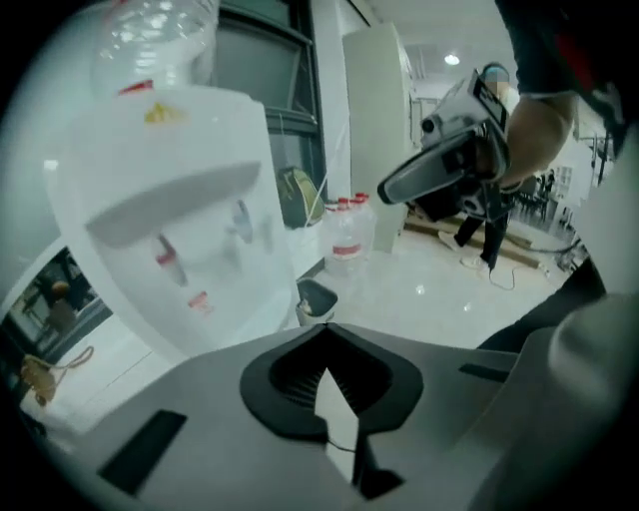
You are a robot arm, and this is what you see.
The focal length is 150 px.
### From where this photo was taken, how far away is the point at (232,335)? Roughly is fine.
247 mm

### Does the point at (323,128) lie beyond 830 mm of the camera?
yes

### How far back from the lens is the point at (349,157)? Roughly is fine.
1084 mm

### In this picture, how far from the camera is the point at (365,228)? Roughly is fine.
977 mm

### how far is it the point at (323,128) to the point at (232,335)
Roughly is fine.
1484 mm

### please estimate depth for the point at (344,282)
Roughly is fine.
1003 mm

